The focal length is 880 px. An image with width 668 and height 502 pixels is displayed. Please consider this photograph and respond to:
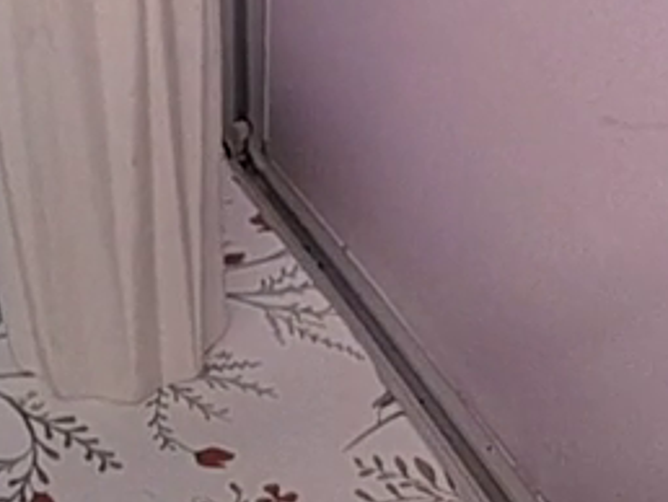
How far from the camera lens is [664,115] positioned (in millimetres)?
238

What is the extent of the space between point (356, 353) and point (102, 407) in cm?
9.5

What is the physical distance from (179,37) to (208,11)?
0.036 feet

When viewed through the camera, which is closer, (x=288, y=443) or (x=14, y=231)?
(x=14, y=231)

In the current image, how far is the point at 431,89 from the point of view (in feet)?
1.149

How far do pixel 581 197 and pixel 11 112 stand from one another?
0.579 feet

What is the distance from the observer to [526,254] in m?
0.314

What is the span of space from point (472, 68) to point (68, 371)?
0.593ft

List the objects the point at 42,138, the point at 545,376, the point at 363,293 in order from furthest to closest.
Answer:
the point at 363,293, the point at 545,376, the point at 42,138

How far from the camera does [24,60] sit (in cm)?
22.1

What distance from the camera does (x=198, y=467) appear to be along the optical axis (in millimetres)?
273

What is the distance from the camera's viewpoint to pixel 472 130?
0.330 meters

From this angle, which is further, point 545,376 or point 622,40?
point 545,376

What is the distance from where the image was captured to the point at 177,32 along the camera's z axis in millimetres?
234

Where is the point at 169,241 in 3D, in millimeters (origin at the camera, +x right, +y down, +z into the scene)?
(-50, -3, 264)

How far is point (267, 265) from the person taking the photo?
0.366m

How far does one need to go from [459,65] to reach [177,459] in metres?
0.177

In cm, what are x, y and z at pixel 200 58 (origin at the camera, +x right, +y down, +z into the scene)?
(-3.6, -5.4, 24.1)

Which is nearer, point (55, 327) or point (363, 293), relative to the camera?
point (55, 327)

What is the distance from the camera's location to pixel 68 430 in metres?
0.280

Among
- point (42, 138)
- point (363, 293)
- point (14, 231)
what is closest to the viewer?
point (42, 138)

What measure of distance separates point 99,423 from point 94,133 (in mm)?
104

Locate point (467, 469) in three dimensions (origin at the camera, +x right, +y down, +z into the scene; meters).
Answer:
(0.047, 0.074, 0.296)
